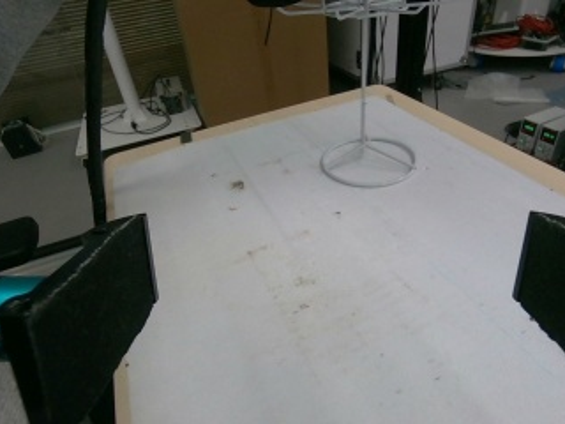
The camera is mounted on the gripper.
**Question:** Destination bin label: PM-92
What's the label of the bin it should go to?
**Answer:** It should go to the bin labelled PM-92.

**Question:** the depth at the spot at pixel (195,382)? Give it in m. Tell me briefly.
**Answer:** About 0.314 metres from the camera.

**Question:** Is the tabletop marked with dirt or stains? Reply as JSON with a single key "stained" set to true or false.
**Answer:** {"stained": true}

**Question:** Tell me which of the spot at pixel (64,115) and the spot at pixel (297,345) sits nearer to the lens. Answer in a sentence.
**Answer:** The spot at pixel (297,345) is closer.

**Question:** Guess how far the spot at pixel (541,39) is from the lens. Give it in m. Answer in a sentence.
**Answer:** I'd say 2.673 metres.

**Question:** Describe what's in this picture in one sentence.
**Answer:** Two black gripper jaws frame a stained white tabletop with a white wire stand near the far edge, and a brown panel, cables and equipment in the room behind it.

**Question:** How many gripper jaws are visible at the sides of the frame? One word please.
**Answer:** Two

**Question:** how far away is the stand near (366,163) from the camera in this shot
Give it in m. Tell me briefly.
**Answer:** 0.555 metres from the camera.

